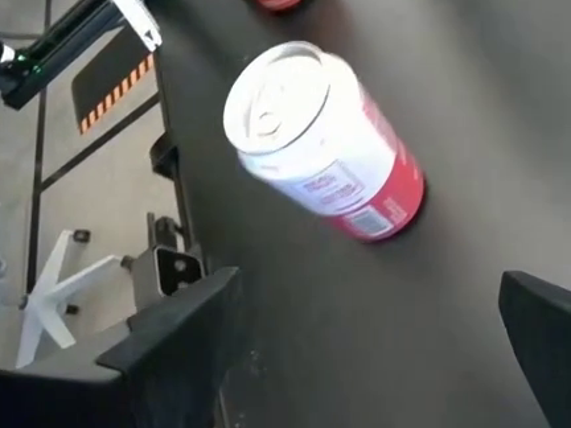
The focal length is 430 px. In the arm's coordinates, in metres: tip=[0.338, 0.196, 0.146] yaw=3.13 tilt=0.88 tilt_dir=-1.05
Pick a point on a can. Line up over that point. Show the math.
Can: pixel (311, 135)
Going straight down, the gripper lands at: (497, 329)
Error right in the picture ≈ -0.042 m
Error up in the picture ≈ 0.071 m
Picture right, in the arm's axes = (cos(yaw), sin(yaw)) = (cos(3.13), sin(3.13)) = (-1.000, 0.012)
Picture up, in the arm's axes = (-sin(yaw), cos(yaw)) = (-0.012, -1.000)
Move = error right × picture right + error up × picture up = -0.042 × (-1.000, 0.012) + 0.071 × (-0.012, -1.000) = (0.041, -0.072) m
Target = tip + move = (0.338, 0.196) + (0.041, -0.072) = (0.379, 0.124) m
Length of the move = √(0.041² + (-0.072)²) = 0.083 m
Lined up before moving (within 0.02 m)? 0.083 ≥ 0.02, so no
